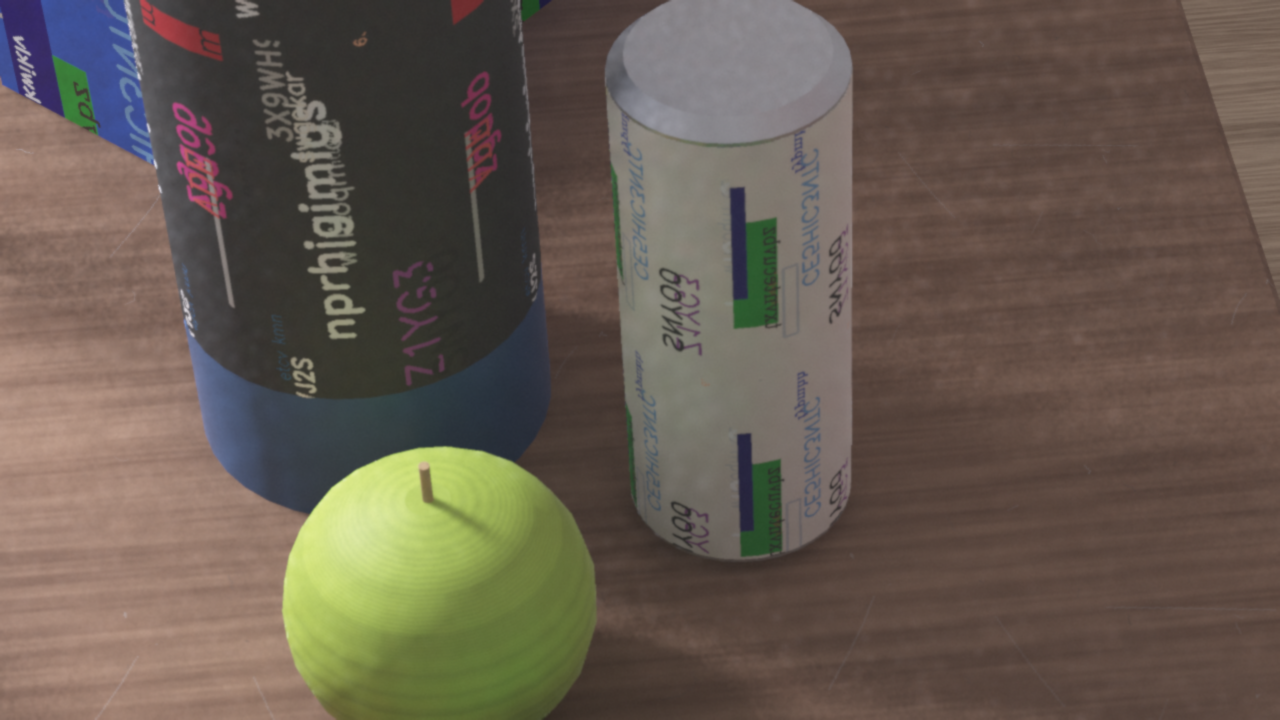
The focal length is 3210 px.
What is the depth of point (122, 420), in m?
0.81
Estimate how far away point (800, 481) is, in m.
0.74
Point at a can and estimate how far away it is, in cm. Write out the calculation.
Location: (734, 272)
Opposite edges: (618, 281), (851, 281)
Span in pixels = 851 − 618 = 233 px
Actual span ≈ 5.2 cm
Depth = focal length × actual span / span in pixels = 3210 × 5.2 / 233 = 71.6 cm
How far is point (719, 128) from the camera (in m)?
0.67
